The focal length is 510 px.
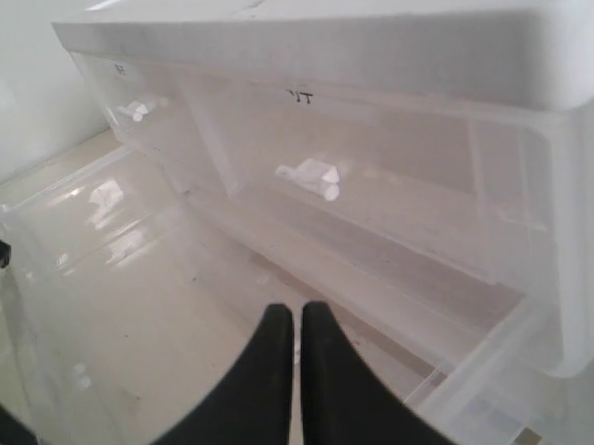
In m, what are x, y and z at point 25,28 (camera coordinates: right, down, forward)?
(-0.368, -0.263, 0.687)

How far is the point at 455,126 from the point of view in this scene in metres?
0.121

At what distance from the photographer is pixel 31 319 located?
0.491m

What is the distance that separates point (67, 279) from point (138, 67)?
34.7cm

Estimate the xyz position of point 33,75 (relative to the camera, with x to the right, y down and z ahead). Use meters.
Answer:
(-0.378, -0.211, 0.730)

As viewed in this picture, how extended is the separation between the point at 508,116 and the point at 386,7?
35mm

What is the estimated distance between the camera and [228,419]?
0.236ft

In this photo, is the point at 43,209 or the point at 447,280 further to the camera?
the point at 43,209

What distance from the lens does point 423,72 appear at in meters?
0.106

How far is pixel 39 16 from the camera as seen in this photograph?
68.6cm

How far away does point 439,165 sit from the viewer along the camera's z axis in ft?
0.439

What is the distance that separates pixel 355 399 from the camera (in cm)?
7.8

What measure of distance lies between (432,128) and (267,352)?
70 mm

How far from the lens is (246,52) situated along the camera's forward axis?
151mm

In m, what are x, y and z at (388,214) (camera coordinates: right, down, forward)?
(0.029, -0.003, 0.160)

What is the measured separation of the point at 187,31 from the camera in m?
0.172

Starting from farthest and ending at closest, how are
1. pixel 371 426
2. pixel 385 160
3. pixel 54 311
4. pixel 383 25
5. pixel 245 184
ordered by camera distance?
pixel 54 311 → pixel 245 184 → pixel 385 160 → pixel 383 25 → pixel 371 426

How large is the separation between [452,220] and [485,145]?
3.2 centimetres

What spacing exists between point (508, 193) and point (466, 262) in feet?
0.109

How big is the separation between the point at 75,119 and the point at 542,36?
82.8 centimetres

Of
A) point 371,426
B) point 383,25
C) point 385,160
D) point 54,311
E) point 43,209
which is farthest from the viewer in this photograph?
point 43,209

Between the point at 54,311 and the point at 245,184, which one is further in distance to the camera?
the point at 54,311

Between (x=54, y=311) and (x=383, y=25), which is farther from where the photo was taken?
(x=54, y=311)
